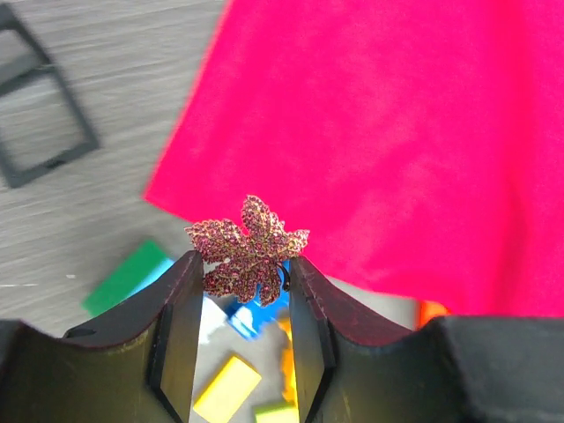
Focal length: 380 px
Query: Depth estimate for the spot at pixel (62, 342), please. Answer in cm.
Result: 4.0 cm
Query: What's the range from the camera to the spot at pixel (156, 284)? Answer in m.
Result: 0.102 m
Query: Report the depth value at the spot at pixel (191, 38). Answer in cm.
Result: 29.2 cm
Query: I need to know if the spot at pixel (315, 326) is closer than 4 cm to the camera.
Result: No
